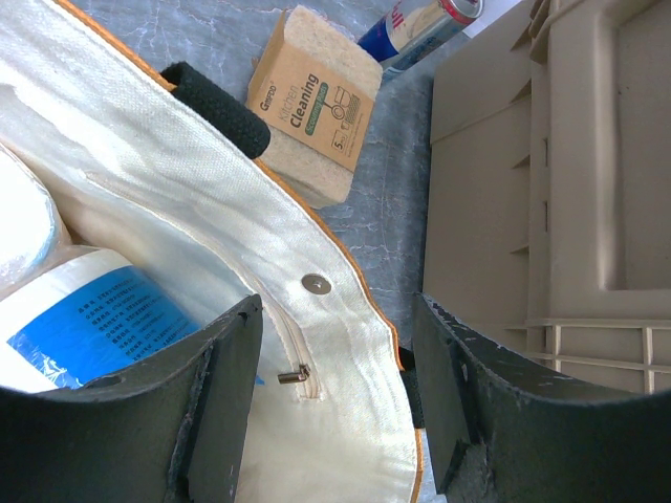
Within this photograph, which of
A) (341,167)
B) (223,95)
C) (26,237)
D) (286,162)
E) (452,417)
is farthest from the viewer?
(341,167)

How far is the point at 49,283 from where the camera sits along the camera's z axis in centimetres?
17.4

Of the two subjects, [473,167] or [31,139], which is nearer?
[31,139]

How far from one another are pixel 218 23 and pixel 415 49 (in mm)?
179

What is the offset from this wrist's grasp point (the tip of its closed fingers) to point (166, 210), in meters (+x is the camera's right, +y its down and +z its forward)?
(-0.070, -0.037, 0.018)

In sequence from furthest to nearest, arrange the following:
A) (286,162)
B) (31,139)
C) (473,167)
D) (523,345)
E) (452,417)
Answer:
(473,167), (286,162), (523,345), (31,139), (452,417)

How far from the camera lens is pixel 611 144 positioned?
0.233m

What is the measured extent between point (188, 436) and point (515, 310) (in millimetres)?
288

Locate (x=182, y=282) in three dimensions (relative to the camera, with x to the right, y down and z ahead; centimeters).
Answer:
(-8.8, 1.7, 22.7)

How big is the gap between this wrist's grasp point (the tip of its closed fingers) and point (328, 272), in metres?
0.032

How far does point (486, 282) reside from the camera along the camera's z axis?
35.1 centimetres

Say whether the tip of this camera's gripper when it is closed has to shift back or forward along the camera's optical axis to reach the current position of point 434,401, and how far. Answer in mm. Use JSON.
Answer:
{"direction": "back", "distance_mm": 36}

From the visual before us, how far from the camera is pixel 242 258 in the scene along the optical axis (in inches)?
7.31

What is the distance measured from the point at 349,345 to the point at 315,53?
0.256 m

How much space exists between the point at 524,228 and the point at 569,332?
120mm

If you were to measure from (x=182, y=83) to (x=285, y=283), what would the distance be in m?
0.105

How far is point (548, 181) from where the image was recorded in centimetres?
25.8

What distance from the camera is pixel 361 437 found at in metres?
0.218

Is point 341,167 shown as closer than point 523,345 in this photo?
No

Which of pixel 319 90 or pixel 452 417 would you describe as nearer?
pixel 452 417

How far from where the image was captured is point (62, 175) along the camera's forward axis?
167 mm

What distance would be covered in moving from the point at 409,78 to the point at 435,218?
0.174 m

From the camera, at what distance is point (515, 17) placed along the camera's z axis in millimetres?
380

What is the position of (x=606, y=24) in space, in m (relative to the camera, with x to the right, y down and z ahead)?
(0.161, -0.139, 0.247)

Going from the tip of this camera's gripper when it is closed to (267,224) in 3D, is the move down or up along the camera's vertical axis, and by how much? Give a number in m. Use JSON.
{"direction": "up", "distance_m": 0.030}

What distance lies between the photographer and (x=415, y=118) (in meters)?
0.475

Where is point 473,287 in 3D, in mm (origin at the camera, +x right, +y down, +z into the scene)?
(117, 31, 365)
